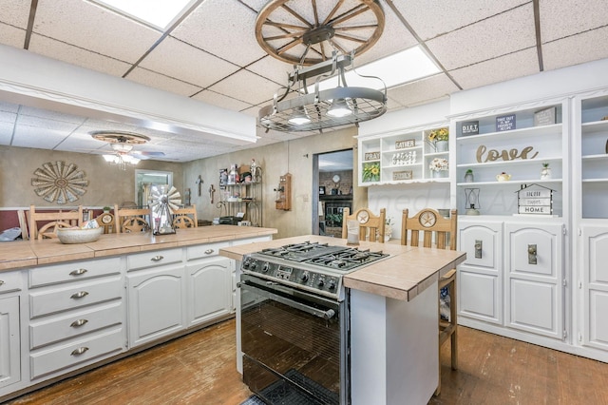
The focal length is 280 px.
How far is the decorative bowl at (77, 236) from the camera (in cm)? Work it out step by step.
Endpoints: (56, 234), (101, 234)
True size ~ 37.7 cm
Apparent size = 101 - 56 = 45 px
Distance from the camera = focal length * true size / apparent size = 280 * 37.7 / 45 = 234.6 cm
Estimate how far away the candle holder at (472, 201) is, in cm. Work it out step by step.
Endpoints: (472, 187), (472, 215)
True size ~ 31.6 cm
Apparent size = 215 - 187 = 28 px
Distance from the camera = focal length * true size / apparent size = 280 * 31.6 / 28 = 316.0 cm
